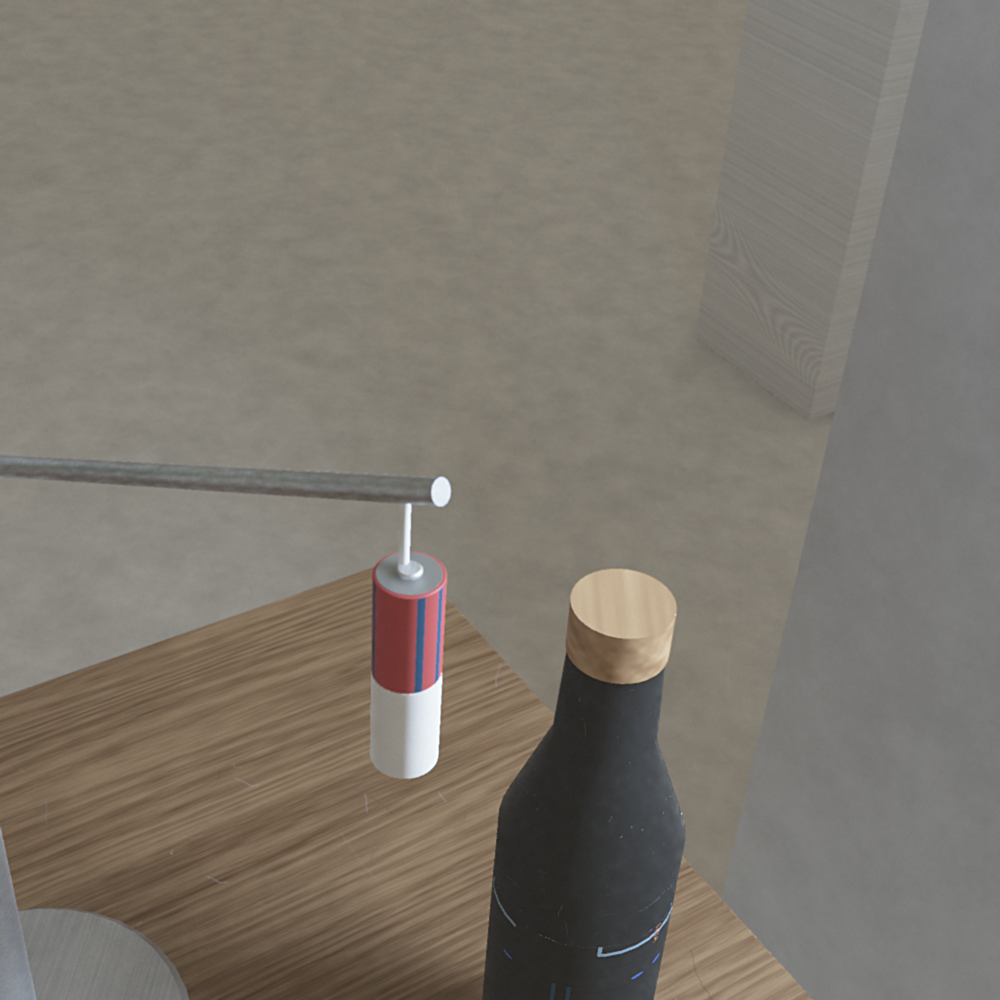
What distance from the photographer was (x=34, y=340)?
256.8 centimetres

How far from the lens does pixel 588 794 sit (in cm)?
44.4

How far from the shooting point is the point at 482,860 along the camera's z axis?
63.8cm

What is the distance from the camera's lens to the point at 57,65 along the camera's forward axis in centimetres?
355.3

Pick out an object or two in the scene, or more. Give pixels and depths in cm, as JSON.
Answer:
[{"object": "battery", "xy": [406, 663], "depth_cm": 29.2}]

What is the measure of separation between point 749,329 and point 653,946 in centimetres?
216.2

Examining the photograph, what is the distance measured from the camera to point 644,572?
2163 millimetres

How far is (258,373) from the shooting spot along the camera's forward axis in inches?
99.47

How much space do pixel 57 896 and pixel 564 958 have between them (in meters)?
0.244

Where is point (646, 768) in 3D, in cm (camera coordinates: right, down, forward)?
(4.4, 8.0, 44.7)

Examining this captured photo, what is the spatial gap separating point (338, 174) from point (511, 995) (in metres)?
2.823

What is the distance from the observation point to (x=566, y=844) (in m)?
0.451

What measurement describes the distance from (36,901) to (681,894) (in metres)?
0.265

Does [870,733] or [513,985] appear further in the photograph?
[870,733]

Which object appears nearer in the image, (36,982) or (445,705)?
(36,982)

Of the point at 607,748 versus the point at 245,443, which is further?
the point at 245,443

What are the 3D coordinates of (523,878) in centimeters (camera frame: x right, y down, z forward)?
(0.7, 11.7, 46.2)

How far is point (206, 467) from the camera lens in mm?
309
